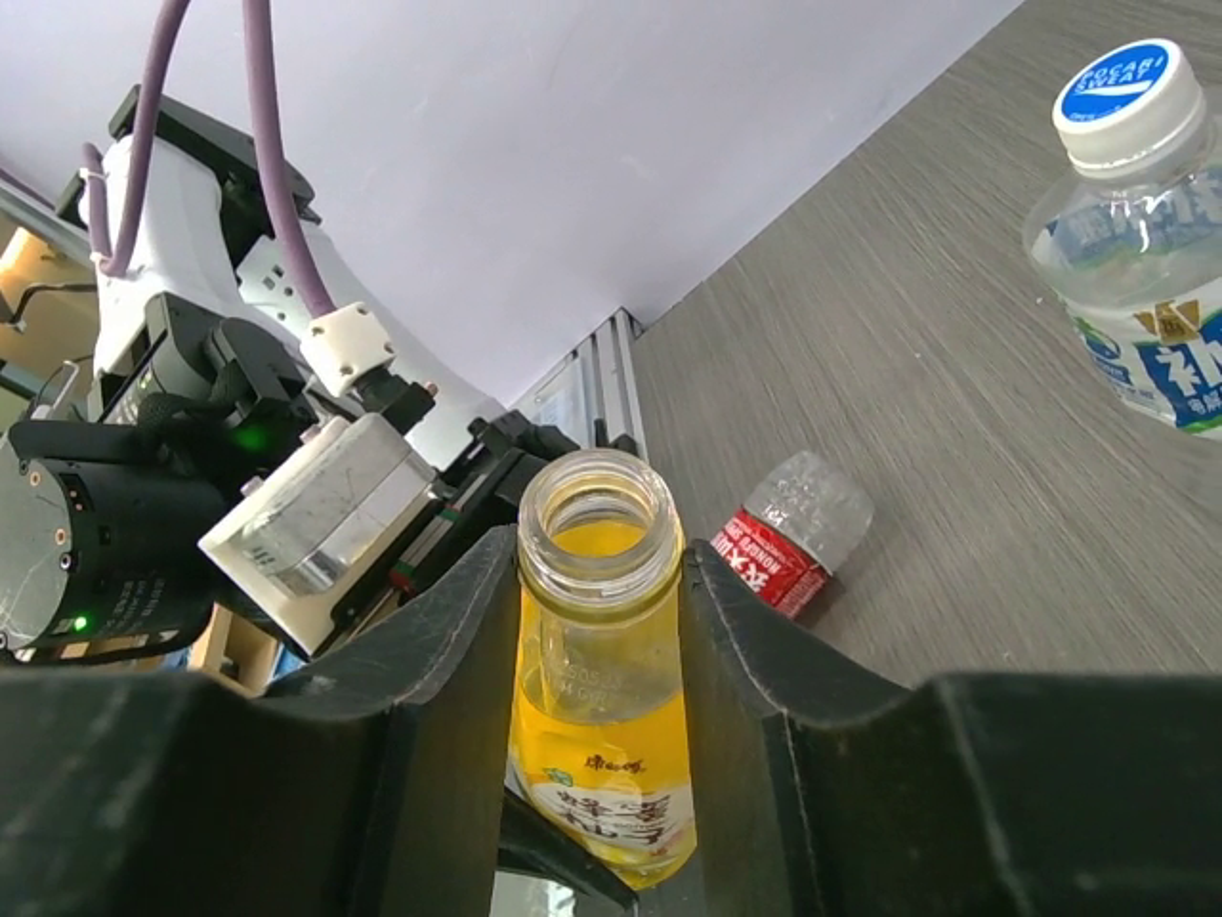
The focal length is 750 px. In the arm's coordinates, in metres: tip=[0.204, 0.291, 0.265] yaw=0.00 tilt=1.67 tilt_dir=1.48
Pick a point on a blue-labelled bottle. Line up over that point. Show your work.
Blue-labelled bottle: pixel (1140, 247)
Where the gripper would land: (599, 548)
Gap right in the picture ≈ 0.122 m
Gap up in the picture ≈ 0.093 m
Picture right, in the arm's axes = (cos(yaw), sin(yaw)) = (cos(0.00), sin(0.00)) = (1.000, 0.000)
Picture up, in the arm's axes = (-sin(yaw), cos(yaw)) = (0.000, 1.000)
Move = gap right × picture right + gap up × picture up = 0.122 × (1.000, 0.000) + 0.093 × (0.000, 1.000) = (0.122, 0.093) m
New position = tip + move = (0.204, 0.291) + (0.122, 0.093) = (0.326, 0.384) m
Distance to move = √(0.122² + 0.093²) = 0.153 m
Lined up before the move (within 0.02 m)? 0.153 ≥ 0.02, so no
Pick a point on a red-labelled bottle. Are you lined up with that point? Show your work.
Red-labelled bottle: pixel (787, 539)
Where the gripper would land: (599, 548)
Gap right in the picture ≈ -0.057 m, ignoring height (the point only appears right of the landing spot because of the viewpoint)
Gap up in the picture ≈ 0.165 m
Picture right, in the arm's axes = (cos(yaw), sin(yaw)) = (cos(0.00), sin(0.00)) = (1.000, 0.000)
Picture up, in the arm's axes = (-sin(yaw), cos(yaw)) = (0.000, 1.000)
Move = gap right × picture right + gap up × picture up = -0.057 × (1.000, 0.000) + 0.165 × (0.000, 1.000) = (-0.057, 0.165) m
New position = tip + move = (0.204, 0.291) + (-0.057, 0.165) = (0.147, 0.456) m
Distance to move = √((-0.057)² + 0.165²) = 0.175 m
Lined up (within 0.02 m)? 0.175 ≥ 0.02, so no
